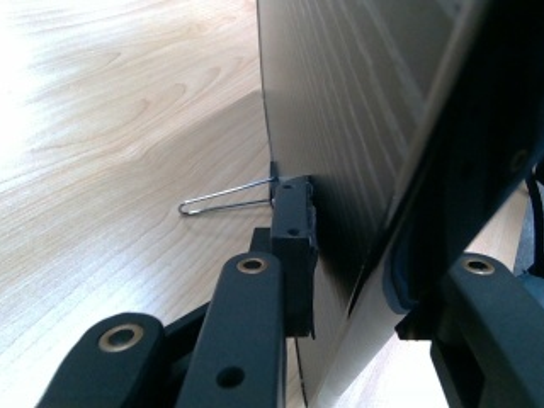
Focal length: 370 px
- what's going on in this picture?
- a black robot gripper is up close around a greyish-brown upright panel, with a thin metal wire loop sticking out beside it over a light wood-look surface.
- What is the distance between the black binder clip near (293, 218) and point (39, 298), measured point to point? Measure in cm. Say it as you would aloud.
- Nineteen centimetres.
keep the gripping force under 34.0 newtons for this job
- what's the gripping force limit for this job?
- it's 34.0 newtons.
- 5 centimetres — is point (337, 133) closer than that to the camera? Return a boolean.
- False
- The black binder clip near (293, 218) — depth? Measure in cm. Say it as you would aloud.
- Nine centimetres.
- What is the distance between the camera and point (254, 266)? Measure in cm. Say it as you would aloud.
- Eight centimetres.
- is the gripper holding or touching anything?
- its fingers are on either side of a greyish-brown panel, and it looks like one is up against it.
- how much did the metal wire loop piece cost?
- can't tell from a photo
